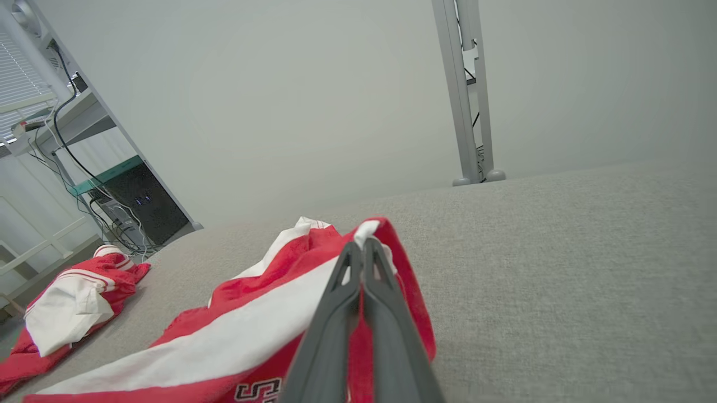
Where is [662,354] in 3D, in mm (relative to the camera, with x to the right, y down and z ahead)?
(161, 81, 135)

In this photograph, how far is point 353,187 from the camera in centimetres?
70.6

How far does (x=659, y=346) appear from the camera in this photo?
139mm

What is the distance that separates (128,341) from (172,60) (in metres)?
0.65

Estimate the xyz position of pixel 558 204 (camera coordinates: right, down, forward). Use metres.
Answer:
(0.191, 0.004, 0.259)

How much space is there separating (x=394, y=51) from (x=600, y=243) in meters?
0.46

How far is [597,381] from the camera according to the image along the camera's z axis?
136 millimetres

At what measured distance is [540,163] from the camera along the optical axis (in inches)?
21.56

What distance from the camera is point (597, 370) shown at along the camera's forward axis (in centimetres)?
14.0

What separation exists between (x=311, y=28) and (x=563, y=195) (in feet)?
1.72

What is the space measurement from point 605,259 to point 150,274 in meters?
0.60

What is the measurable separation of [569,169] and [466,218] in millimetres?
400

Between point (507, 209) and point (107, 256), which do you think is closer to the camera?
point (507, 209)

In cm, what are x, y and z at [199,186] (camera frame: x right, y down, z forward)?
(-50.2, -4.2, 87.9)

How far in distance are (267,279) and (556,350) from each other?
204mm

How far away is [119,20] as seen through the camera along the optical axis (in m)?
0.65

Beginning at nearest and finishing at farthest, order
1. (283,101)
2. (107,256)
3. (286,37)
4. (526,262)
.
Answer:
(526,262), (107,256), (286,37), (283,101)

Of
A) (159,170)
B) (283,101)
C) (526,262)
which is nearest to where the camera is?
(526,262)

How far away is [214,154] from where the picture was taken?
0.79 m

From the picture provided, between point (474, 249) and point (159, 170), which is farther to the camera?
point (159, 170)

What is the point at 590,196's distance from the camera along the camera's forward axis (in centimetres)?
25.8

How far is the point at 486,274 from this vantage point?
0.21 meters

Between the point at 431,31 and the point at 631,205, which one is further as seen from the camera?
the point at 431,31
